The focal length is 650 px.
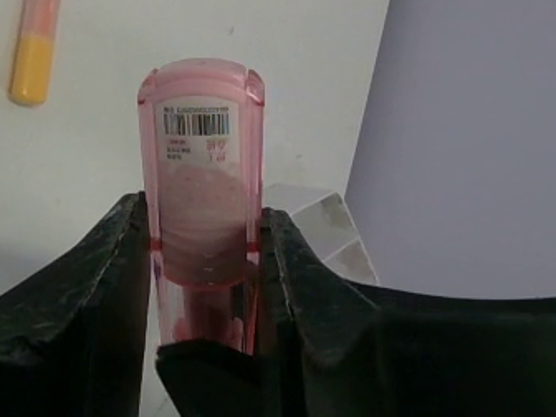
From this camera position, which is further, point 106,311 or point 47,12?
point 47,12

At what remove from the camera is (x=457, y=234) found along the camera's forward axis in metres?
0.797

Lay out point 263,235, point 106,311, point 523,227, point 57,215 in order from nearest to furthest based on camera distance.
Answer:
1. point 106,311
2. point 263,235
3. point 57,215
4. point 523,227

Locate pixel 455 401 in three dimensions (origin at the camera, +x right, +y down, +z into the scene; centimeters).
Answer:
(0.9, 0.9, 3.3)

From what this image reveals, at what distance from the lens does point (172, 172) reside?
0.136m

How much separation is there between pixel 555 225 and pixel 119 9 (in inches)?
20.84

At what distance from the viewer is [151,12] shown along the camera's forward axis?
0.509m

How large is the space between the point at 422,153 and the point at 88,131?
1.611 ft

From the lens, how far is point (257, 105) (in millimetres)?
135

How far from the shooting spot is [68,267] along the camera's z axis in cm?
10.1

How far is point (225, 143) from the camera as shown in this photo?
13.4 centimetres

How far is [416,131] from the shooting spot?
85.3 cm

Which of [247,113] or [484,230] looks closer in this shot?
[247,113]

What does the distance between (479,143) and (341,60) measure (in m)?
0.197

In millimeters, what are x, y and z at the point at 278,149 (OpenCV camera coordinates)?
(0, -63, 687)

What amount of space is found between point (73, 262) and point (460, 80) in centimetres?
79.9

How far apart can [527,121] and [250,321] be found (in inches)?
27.98

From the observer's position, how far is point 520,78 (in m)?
0.800

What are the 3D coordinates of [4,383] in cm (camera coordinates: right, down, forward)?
(-2.2, 1.4, 5.1)

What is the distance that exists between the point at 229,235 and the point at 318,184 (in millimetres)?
626

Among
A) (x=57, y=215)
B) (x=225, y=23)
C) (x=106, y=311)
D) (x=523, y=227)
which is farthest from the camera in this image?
(x=523, y=227)

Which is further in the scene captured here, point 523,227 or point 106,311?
point 523,227

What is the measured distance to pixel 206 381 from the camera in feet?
0.455
